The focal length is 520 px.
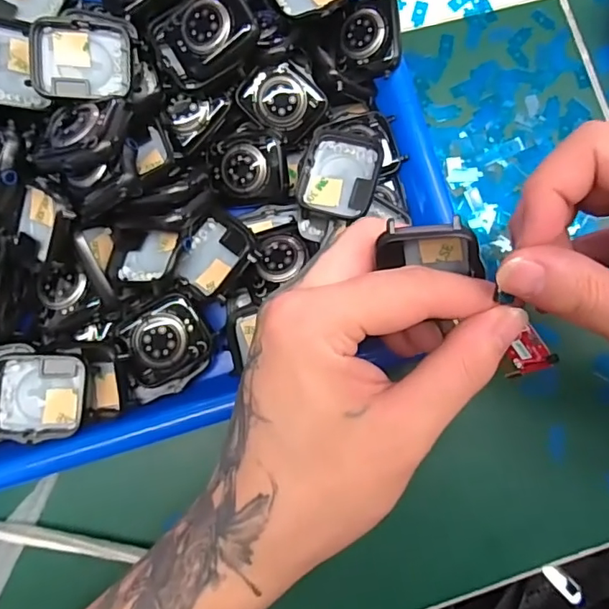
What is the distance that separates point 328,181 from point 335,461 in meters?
0.14

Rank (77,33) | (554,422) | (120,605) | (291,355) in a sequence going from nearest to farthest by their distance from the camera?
(291,355)
(120,605)
(77,33)
(554,422)

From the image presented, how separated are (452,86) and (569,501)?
23.7 centimetres

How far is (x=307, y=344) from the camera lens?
0.16 m

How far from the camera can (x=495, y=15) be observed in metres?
0.28

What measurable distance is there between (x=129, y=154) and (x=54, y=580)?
0.22m

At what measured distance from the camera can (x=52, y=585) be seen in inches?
11.46

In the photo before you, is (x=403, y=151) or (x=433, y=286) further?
(x=403, y=151)

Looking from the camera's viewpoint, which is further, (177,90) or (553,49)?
(553,49)

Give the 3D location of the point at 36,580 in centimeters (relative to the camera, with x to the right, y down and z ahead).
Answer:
(-13.0, 13.3, 28.8)

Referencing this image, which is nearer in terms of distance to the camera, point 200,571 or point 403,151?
point 200,571

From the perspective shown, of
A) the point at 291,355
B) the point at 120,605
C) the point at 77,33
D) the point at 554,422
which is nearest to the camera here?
the point at 291,355

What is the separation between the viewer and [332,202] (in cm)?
25.4

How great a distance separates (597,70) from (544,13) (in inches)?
1.86

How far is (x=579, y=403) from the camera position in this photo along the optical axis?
0.28 metres

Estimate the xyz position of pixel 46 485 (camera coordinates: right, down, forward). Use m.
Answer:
(-0.125, 0.086, 0.280)

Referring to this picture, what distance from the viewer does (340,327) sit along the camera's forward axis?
0.534 feet

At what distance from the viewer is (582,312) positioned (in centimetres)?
16.1

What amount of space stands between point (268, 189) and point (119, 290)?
86 millimetres

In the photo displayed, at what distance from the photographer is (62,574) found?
0.961 feet

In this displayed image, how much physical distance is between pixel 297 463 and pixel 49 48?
220mm

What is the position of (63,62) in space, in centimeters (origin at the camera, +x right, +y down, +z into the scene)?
(-11.4, -11.6, 24.6)

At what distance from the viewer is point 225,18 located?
0.760 feet
